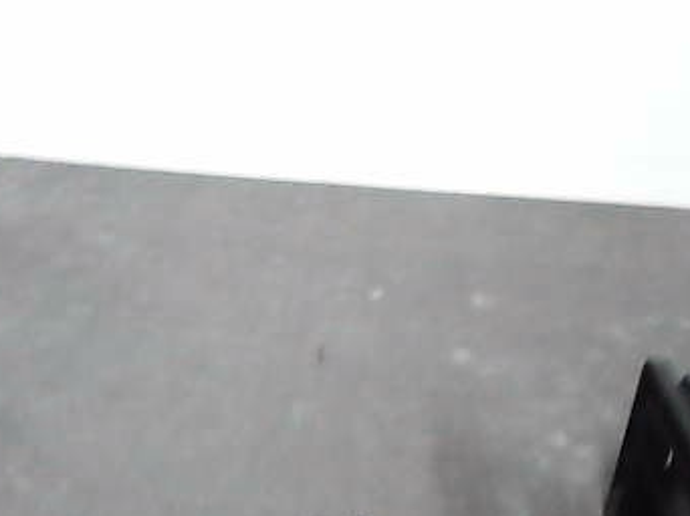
How far off is the point at column 666, row 69 from the point at column 333, row 200? Measure in centimeters.
26
Check: the point at column 509, row 263 nearer than 30cm to camera?
no
Report the depth value at the point at column 604, row 47. Measure in centimeters.
69
The point at column 331, row 355 — depth? Measure in centimeters.
49
What is the depth value of the point at column 682, row 220? Measure in centimeters.
72
Camera-to-point at column 333, row 200 range? Measure in centimeters.
71
The point at column 331, row 355 and the point at column 604, row 47: distance? Measure in centimeters.
35
